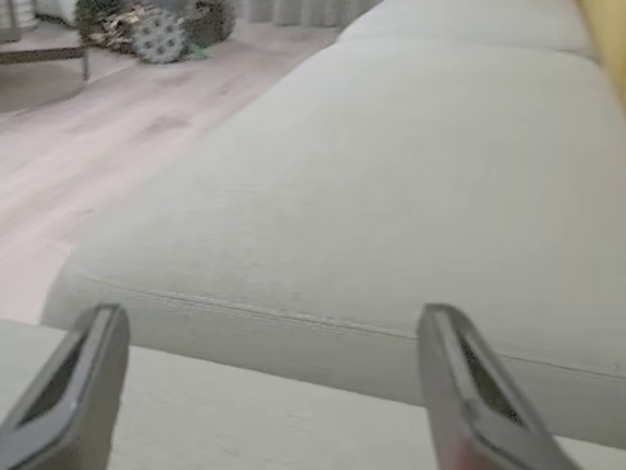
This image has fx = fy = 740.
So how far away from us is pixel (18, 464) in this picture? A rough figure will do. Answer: 3 in.
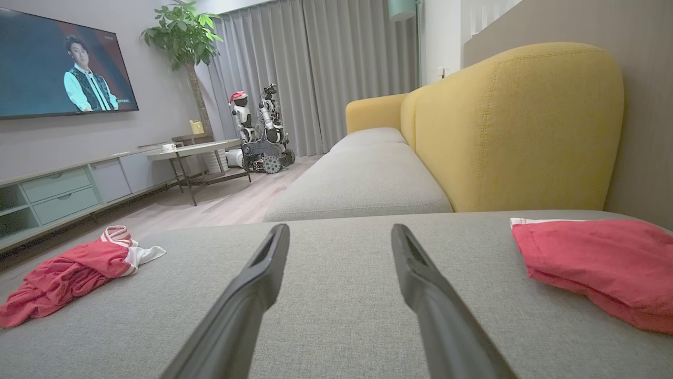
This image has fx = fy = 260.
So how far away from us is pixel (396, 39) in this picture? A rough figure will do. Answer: 130 in.
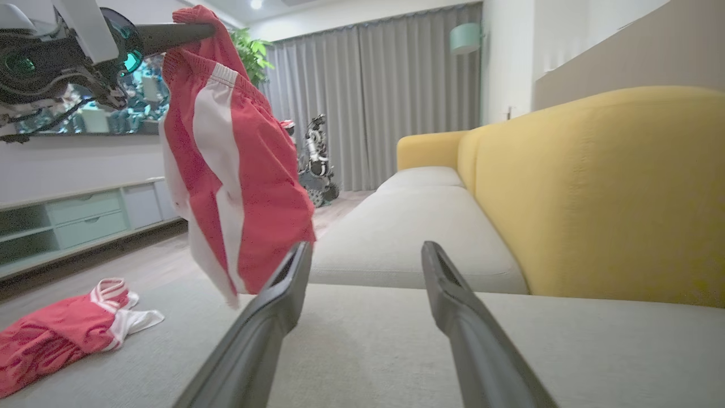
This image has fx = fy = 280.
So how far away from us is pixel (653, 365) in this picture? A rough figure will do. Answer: 10 in.
